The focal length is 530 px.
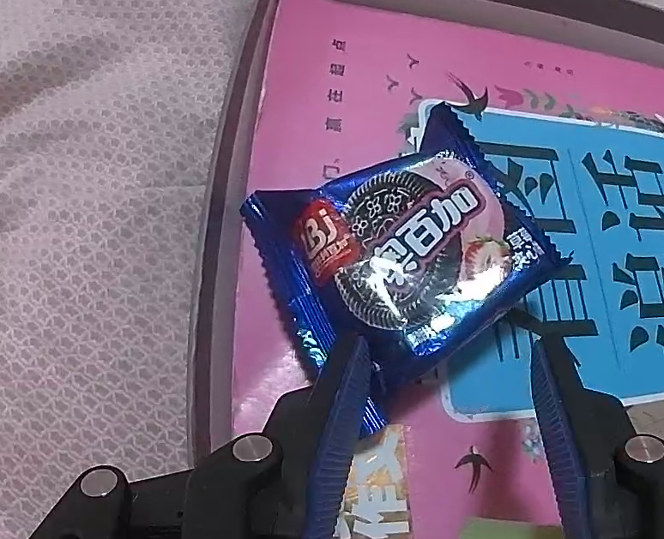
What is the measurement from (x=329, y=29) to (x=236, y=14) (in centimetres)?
3.7

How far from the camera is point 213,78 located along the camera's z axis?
0.558ft

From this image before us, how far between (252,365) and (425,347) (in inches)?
1.82

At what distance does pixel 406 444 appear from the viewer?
135 mm

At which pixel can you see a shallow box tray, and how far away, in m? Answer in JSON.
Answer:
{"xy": [226, 173], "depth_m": 0.139}

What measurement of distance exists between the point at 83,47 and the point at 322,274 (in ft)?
0.418

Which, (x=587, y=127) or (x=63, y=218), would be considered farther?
(x=587, y=127)

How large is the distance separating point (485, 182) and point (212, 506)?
10.7 cm

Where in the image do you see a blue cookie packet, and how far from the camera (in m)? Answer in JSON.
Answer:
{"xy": [405, 254], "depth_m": 0.131}

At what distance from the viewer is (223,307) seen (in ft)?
0.438

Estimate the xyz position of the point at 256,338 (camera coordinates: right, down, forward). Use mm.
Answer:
(-21, 19, 142)

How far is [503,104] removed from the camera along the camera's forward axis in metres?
0.189

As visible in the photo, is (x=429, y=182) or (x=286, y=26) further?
(x=286, y=26)

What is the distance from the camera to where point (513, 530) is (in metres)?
0.084

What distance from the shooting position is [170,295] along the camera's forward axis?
0.142 meters

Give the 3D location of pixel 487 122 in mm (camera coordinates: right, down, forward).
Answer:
(57, -54, 184)

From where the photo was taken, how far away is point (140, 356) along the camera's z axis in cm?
13.4

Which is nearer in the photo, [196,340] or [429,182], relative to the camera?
[196,340]

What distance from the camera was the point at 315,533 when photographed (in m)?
0.073
